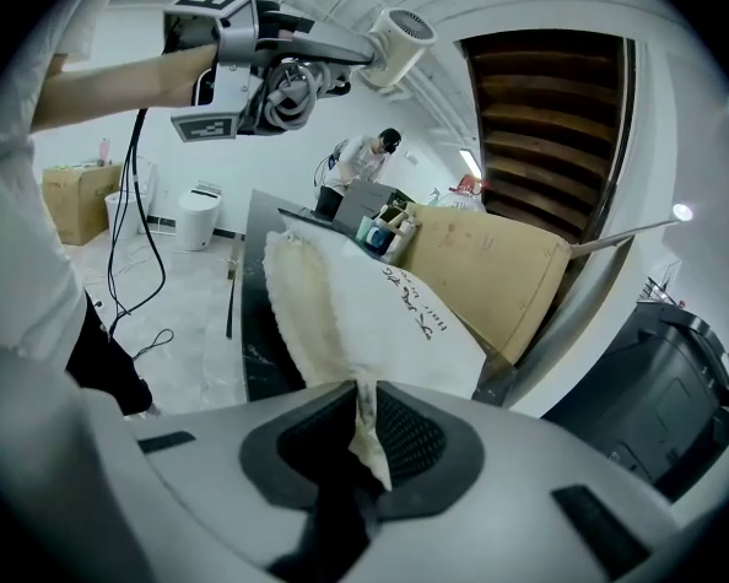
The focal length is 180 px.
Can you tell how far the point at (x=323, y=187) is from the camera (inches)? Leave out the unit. 63.7
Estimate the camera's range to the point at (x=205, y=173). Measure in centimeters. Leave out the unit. 148.8
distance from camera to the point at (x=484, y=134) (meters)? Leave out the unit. 1.316
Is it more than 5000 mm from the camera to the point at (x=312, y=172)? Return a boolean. false
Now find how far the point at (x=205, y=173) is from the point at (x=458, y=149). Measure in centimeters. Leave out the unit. 352.1
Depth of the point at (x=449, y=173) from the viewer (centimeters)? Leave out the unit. 292.3
